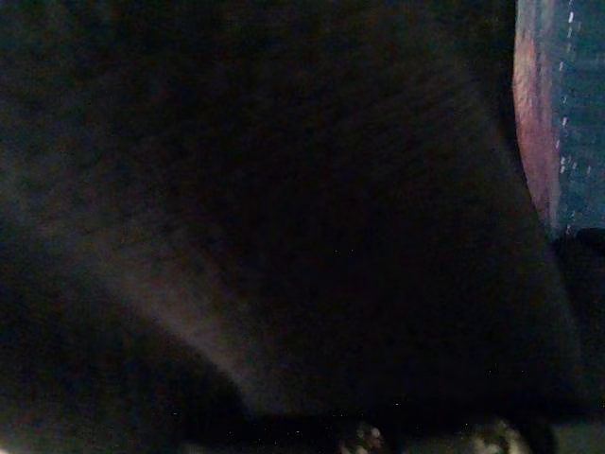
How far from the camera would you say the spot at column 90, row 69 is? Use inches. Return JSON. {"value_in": 2.3}
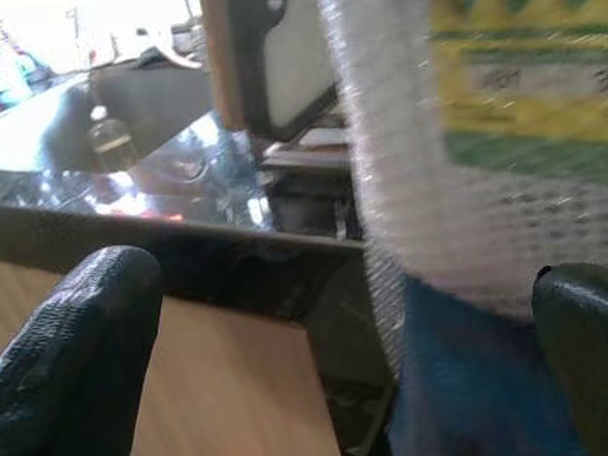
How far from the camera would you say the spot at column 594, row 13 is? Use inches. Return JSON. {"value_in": 5.1}
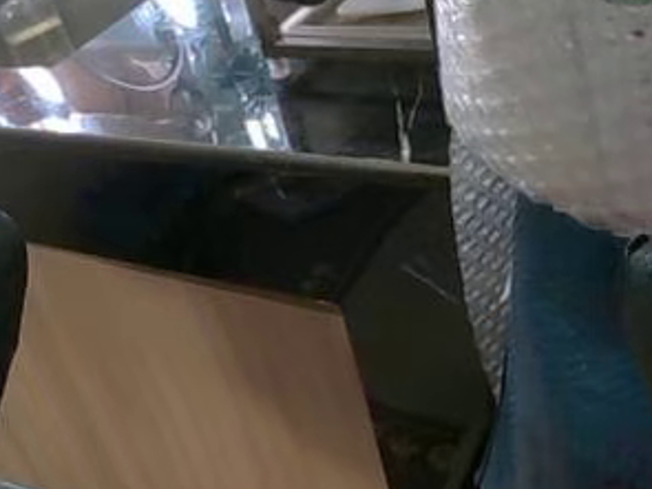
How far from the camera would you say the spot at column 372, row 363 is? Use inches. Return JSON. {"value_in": 19.5}
